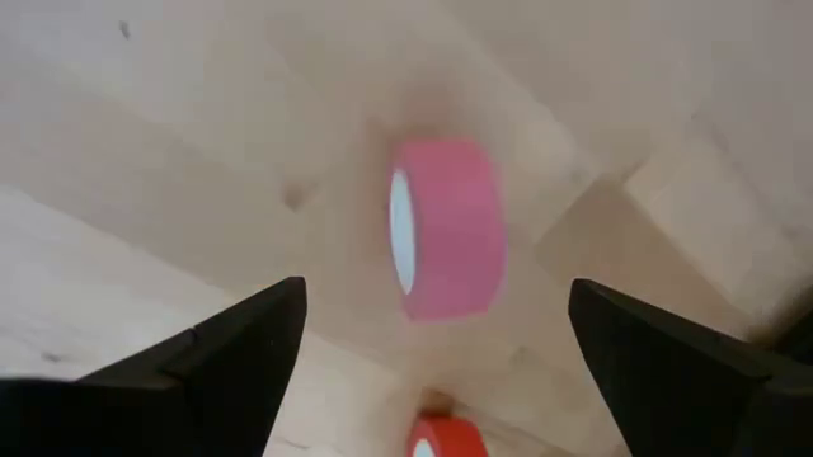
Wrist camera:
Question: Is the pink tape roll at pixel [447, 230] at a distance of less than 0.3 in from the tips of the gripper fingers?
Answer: no

